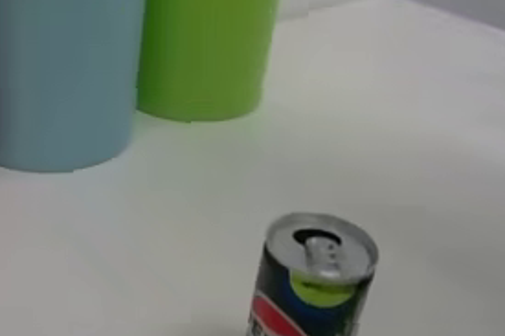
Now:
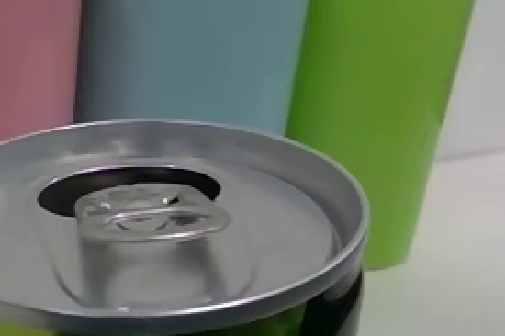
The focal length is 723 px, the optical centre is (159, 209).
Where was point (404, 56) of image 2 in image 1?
out of view
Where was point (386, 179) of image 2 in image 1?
[236, 40]
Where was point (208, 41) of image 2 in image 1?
out of view
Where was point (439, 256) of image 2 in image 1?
[286, 102]
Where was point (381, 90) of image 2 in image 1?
out of view
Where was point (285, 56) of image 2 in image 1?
out of view
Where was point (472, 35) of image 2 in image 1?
out of view
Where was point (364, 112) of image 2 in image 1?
out of view
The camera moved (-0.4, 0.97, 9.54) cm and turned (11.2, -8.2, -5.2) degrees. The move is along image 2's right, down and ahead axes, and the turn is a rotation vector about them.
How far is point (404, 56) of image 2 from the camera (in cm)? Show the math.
In image 1: out of view, so can't triangulate
Depth ≈ 50.5 cm
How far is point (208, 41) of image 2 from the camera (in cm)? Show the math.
In image 1: out of view, so can't triangulate
Depth ≈ 41.5 cm
